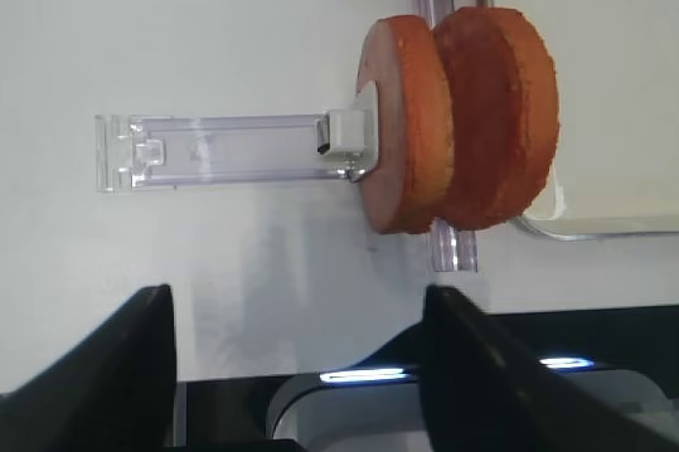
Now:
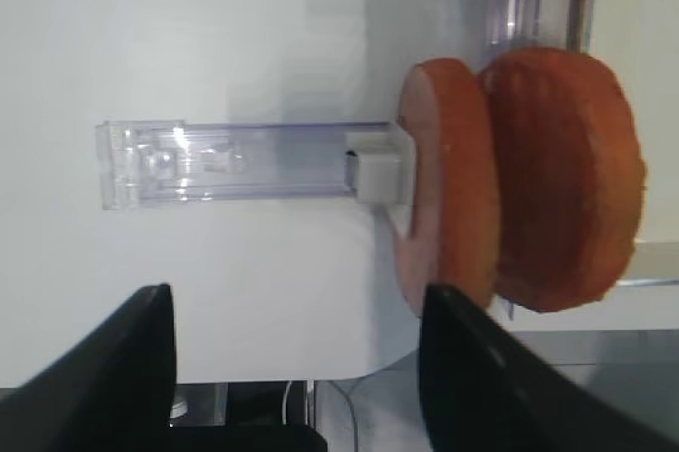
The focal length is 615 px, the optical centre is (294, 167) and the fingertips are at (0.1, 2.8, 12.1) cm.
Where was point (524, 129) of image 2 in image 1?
[464, 69]
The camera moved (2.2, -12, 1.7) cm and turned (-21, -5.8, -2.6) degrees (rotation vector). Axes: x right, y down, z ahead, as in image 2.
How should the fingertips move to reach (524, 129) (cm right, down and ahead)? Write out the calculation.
Match in image 1: (464, 69)
Lens distortion: small
Without the rotation = (464, 69) rotated by (21, 5.8, 2.6) degrees = (574, -187)
Disparity in y = -187 - 129 = -316 px
Pixels from centre = -187 - 167 = -354 px
Depth = (focal length * move down - pixels from centre * move ahead) / disparity = (615 * (-12) - (-354) * 1.7) / (-316) = (-7380 - (-601.8)) / (-316) = -6778.2 / (-316) = 21.4 cm
Right of the camera = (x - centre x) * depth / focal length = (524 - 294) * 21.4 / 615 = 8.0 cm
Down from the camera = (y - centre y) * depth / focal length = (129 - 167) * 21.4 / 615 = -1.3 cm
From the fingertips = (right, down, depth) - fingertips = (8.0, -1.3, 21.4) - (0.1, 2.8, 12.1) = (7.9, -4.1, 9.3) cm
Between the fingers? no
